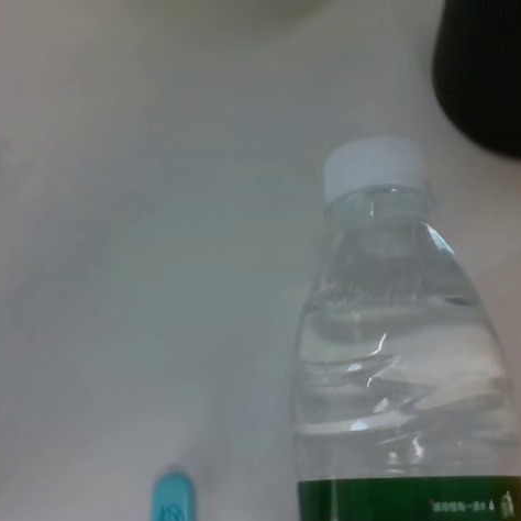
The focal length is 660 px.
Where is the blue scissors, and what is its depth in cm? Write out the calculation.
Pixel: (173, 505)
Endpoints: (152, 497), (196, 497)
Span in pixels = 196 - 152 = 44 px
Actual span ≈ 1.5 cm
Depth = focal length × actual span / span in pixels = 660 × 1.5 / 44 = 22.5 cm
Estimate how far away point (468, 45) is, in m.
0.217
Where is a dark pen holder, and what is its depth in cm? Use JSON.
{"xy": [514, 71], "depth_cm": 20.8}
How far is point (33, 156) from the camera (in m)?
0.284
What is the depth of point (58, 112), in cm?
28.8
